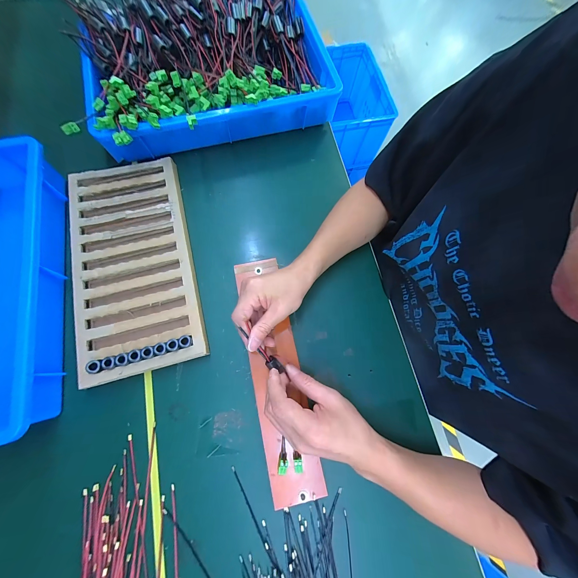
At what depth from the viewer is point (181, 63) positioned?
1.367 ft

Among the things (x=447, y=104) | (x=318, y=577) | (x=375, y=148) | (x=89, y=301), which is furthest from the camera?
(x=375, y=148)

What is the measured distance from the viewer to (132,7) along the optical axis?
41.5cm

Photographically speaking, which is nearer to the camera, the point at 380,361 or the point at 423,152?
the point at 423,152

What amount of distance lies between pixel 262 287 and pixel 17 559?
44.4 centimetres

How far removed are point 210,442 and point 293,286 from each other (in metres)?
0.25

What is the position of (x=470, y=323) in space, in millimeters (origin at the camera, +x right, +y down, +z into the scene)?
(190, 37, 260)

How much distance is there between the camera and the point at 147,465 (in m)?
0.34

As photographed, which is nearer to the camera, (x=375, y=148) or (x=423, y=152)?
(x=423, y=152)

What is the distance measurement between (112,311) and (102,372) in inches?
3.37

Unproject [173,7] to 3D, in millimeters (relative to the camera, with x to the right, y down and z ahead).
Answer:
(-194, -473, 417)

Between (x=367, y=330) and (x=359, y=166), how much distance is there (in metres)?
0.92

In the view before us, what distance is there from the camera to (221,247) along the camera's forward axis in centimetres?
43.0

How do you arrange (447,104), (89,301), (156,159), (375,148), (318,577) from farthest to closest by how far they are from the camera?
1. (375,148)
2. (156,159)
3. (89,301)
4. (318,577)
5. (447,104)

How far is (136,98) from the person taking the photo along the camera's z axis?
0.39 metres

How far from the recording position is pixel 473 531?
0.27 m

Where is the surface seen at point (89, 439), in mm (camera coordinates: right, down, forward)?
(-277, 209, 344)

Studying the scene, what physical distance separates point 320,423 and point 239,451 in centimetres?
15.9

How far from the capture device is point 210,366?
1.237ft

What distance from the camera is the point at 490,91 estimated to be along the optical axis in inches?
8.74

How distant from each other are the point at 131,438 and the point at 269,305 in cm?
26.9

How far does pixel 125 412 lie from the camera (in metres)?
0.35

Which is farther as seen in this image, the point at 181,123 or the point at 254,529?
the point at 181,123
